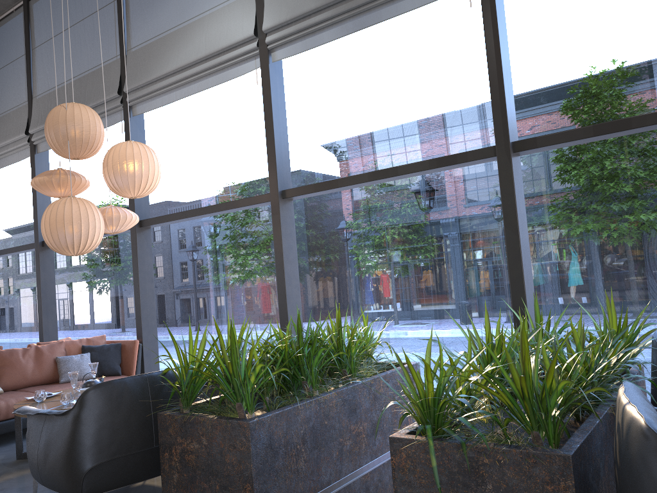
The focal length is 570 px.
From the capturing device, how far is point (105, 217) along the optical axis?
4.87 m

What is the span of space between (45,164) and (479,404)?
23.0 feet

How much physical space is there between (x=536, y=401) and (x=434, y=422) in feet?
1.35

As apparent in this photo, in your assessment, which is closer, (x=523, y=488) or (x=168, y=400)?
(x=523, y=488)

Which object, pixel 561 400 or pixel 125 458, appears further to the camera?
pixel 125 458

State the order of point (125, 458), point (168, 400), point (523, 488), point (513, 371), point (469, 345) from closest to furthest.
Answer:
point (523, 488) → point (513, 371) → point (469, 345) → point (125, 458) → point (168, 400)

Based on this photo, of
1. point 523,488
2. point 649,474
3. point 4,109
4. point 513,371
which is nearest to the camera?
point 649,474

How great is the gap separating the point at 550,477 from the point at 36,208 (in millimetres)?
7288

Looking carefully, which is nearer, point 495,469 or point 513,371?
point 495,469

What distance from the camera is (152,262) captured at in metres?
6.36

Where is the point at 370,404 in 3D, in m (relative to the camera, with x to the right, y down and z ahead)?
(0.27, 1.01, 3.63)

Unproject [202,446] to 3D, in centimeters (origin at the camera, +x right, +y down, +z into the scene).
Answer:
(-65, 103, 294)

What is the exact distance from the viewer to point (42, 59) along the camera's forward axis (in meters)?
7.45

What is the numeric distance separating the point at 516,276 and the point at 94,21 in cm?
577

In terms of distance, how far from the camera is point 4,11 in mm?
8029

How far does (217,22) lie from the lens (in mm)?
5510

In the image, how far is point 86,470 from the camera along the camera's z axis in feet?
9.87

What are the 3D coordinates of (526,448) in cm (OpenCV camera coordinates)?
(70, 71, 201)

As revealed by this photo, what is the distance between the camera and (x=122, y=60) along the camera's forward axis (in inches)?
252

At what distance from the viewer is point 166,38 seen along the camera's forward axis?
5.96 m

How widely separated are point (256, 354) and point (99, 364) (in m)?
3.44

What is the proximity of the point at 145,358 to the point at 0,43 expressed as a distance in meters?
5.30

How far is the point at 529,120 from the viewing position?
20534mm
